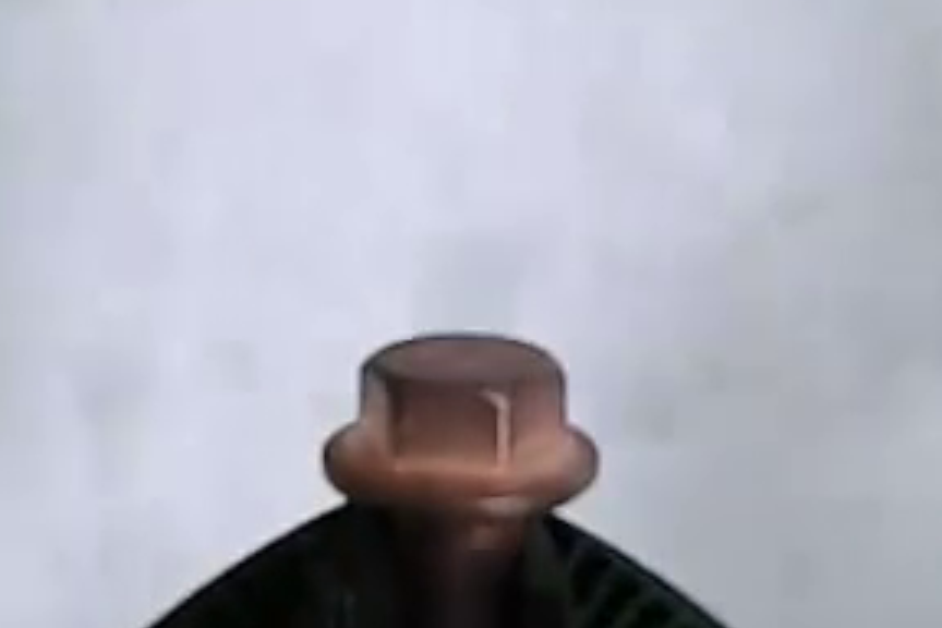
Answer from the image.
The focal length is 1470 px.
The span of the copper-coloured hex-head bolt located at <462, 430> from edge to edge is 19 millimetres.
